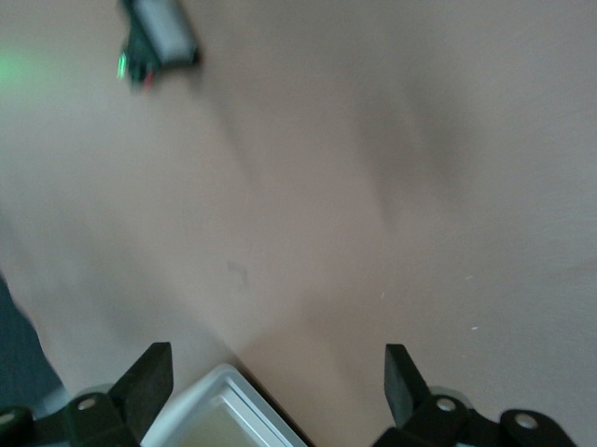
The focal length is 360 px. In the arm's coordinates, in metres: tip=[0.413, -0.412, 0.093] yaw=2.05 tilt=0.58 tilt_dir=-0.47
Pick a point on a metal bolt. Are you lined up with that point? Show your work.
Metal bolt: pixel (523, 419)
Where the gripper would land: (354, 265)
Error right in the picture ≈ 0.090 m
Error up in the picture ≈ 0.036 m, ignoring height (the point only appears below the landing spot because of the viewpoint)
Picture right, in the arm's axes = (cos(yaw), sin(yaw)) = (cos(2.05), sin(2.05)) = (-0.461, 0.887)
Picture up, in the arm's axes = (-sin(yaw), cos(yaw)) = (-0.887, -0.461)
Move = error right × picture right + error up × picture up = 0.090 × (-0.461, 0.887) + 0.036 × (-0.887, -0.461) = (-0.073, 0.063) m
New position = tip + move = (0.413, -0.412) + (-0.073, 0.063) = (0.340, -0.349) m
Distance to move = √((-0.073)² + 0.063²) = 0.096 m
Lined up (within 0.02 m)? 0.096 ≥ 0.02, so no
